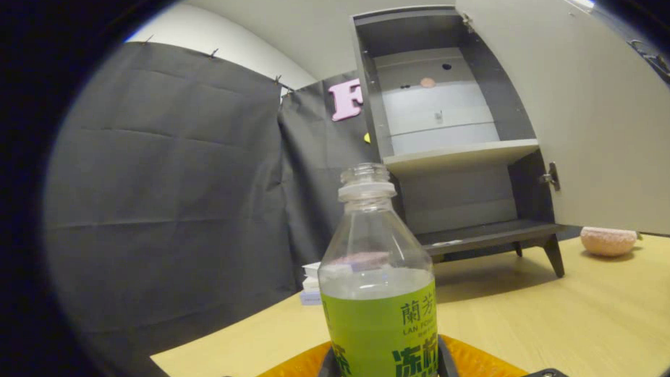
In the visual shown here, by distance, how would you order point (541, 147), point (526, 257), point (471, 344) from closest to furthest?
point (471, 344), point (541, 147), point (526, 257)

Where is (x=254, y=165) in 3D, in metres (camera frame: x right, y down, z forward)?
(-0.434, -0.149, 1.188)

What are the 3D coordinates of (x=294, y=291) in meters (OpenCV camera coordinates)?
(-0.221, 0.567, 1.032)

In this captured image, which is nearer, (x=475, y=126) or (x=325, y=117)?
(x=475, y=126)

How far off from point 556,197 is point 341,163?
3.274 feet

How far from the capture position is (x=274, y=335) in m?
0.374

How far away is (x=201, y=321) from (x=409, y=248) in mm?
979

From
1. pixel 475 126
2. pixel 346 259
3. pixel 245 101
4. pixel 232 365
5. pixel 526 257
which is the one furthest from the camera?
pixel 245 101

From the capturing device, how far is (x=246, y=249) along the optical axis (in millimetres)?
975

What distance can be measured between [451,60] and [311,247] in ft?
3.862

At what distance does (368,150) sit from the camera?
1.175m

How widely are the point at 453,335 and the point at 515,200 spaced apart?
526mm

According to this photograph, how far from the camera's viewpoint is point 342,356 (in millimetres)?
90

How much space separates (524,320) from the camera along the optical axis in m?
0.208

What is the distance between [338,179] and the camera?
1.173 metres

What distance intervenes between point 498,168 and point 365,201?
68.9 cm

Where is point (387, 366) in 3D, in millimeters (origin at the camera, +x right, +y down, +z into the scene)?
(20, 95, 76)

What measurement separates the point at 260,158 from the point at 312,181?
33.2 centimetres

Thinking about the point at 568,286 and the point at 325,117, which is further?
the point at 325,117

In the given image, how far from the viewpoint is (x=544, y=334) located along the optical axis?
149 mm

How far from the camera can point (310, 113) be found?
1412 millimetres

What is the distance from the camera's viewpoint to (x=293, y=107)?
1487 millimetres

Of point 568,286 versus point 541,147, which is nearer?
point 568,286
